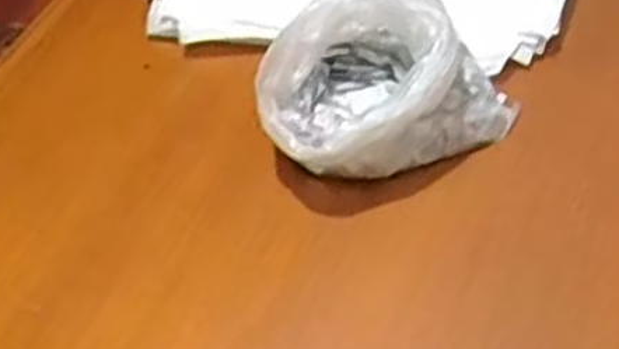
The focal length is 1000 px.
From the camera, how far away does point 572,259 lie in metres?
0.770

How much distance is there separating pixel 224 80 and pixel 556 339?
0.404 metres

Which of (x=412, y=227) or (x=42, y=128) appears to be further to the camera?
(x=42, y=128)

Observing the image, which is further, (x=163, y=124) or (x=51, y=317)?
(x=163, y=124)

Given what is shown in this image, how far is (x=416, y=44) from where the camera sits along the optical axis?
847 millimetres

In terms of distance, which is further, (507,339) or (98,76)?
(98,76)

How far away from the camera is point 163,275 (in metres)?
0.809

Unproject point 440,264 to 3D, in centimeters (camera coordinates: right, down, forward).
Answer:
(9.9, 6.8, 75.9)

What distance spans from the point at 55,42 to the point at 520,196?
1.689 ft

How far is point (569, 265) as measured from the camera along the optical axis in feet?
2.509

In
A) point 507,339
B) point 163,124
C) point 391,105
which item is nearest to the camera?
point 507,339

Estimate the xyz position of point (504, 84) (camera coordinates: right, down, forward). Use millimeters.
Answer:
(175, -80, 898)

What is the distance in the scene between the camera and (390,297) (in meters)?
0.735

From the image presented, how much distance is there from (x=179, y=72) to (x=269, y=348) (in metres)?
0.344

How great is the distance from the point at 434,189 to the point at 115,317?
0.911ft

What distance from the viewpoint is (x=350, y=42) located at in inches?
34.82

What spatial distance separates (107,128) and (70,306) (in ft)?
0.636

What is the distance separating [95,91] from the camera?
0.980m

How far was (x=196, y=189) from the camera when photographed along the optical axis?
0.861 m

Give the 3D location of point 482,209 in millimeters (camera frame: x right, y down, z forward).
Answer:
(139, 28, 806)

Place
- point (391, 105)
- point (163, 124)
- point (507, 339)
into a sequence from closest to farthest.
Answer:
1. point (507, 339)
2. point (391, 105)
3. point (163, 124)

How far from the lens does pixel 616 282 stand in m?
0.753

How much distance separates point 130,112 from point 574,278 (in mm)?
438
